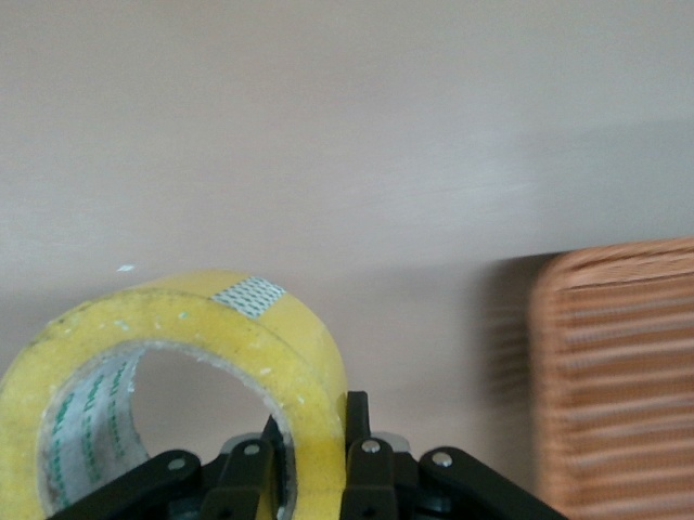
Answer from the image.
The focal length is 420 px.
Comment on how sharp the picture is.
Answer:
The picture is rather soft and grainy, with little fine detail.
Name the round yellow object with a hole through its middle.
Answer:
It is a roll of tape.
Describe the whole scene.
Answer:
A black gripper is at the bottom of the view, with a roll of yellow tape at its jaws. A brown, woven-looking object with a ridged surface sits at the right edge. Behind them is a plain, pale greyish surface.
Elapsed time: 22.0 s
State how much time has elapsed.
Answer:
The elapsed time is 22.0 seconds.
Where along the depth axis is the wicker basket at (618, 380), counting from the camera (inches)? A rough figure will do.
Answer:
13 in.
